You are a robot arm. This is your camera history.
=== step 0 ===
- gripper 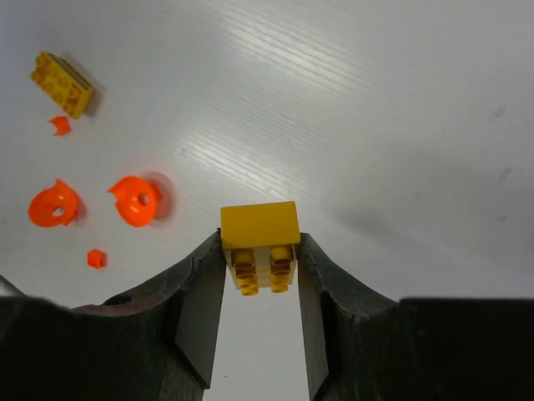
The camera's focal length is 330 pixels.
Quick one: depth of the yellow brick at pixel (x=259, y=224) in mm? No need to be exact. The yellow brick at pixel (x=259, y=224) lies at roughly 133 mm from the camera.
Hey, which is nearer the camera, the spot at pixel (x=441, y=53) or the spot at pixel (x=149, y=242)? Comparing the spot at pixel (x=441, y=53) and the spot at pixel (x=149, y=242), the smaller distance from the camera belongs to the spot at pixel (x=441, y=53).
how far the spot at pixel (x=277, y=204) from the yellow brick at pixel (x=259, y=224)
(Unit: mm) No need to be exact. distance from the spot at pixel (x=277, y=204) to the yellow brick at pixel (x=259, y=224) is roughly 11 mm
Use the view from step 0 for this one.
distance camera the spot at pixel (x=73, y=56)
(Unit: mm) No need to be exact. The distance from the camera to the spot at pixel (x=73, y=56) is 312 mm.
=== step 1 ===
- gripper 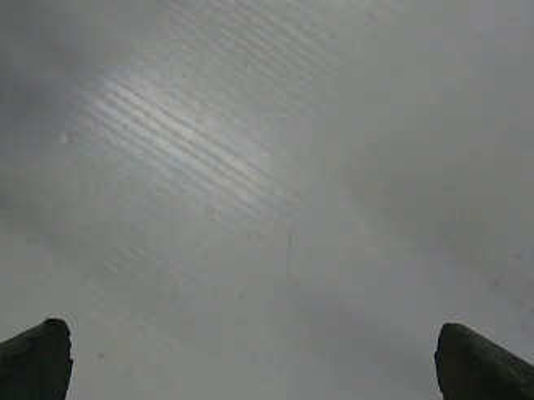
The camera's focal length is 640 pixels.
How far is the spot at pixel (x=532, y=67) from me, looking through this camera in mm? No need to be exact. Along the camera's viewing axis, the spot at pixel (x=532, y=67) is 212 mm out.
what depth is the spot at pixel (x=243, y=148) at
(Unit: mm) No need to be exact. In camera coordinates, the spot at pixel (x=243, y=148) has a depth of 249 mm.
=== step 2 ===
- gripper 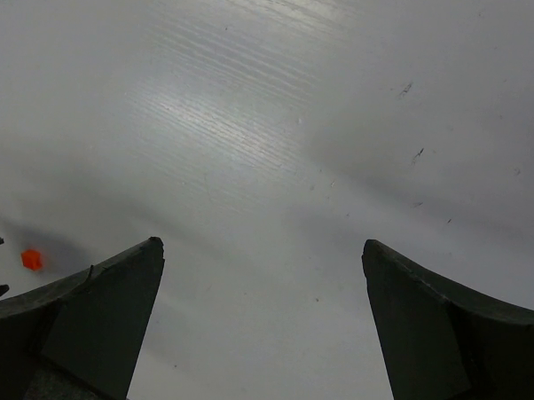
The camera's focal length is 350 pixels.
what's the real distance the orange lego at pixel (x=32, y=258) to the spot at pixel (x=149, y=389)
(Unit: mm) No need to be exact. The distance from the orange lego at pixel (x=32, y=258) to the spot at pixel (x=149, y=389) is 182 mm.
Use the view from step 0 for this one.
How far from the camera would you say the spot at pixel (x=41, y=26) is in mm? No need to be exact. Along the camera's viewing axis, the spot at pixel (x=41, y=26) is 319 mm out.
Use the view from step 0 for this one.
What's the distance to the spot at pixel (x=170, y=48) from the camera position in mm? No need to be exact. The picture puts the spot at pixel (x=170, y=48) at a depth of 271 mm.
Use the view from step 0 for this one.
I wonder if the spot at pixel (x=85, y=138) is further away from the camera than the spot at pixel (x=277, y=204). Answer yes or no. yes
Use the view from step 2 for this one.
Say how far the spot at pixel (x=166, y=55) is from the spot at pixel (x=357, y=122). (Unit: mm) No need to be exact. The actual distance between the spot at pixel (x=166, y=55) and the spot at pixel (x=357, y=122) is close to 132 mm.
